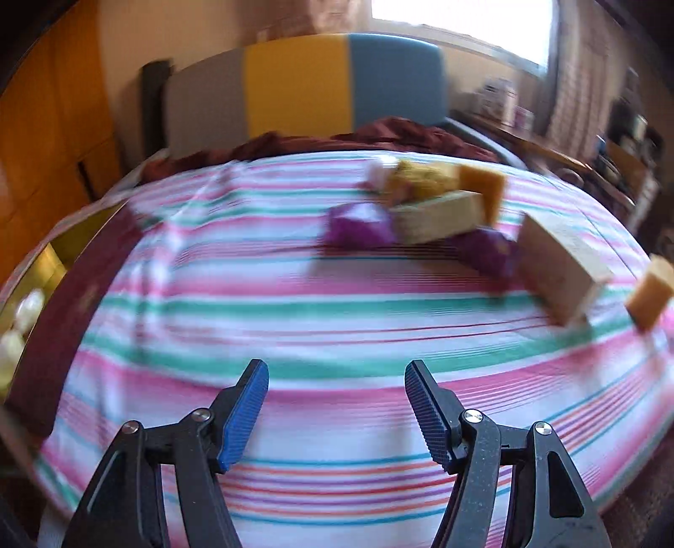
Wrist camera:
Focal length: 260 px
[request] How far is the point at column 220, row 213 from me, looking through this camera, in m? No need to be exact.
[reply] About 0.27 metres.
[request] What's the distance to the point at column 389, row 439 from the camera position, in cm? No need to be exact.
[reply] 11 centimetres.
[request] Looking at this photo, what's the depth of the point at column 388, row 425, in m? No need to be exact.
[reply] About 0.12 metres.
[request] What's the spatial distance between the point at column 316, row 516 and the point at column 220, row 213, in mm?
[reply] It comes to 293 millimetres.
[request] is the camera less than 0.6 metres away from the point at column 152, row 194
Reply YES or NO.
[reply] YES
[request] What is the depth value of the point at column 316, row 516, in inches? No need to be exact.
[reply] That's 3 inches.
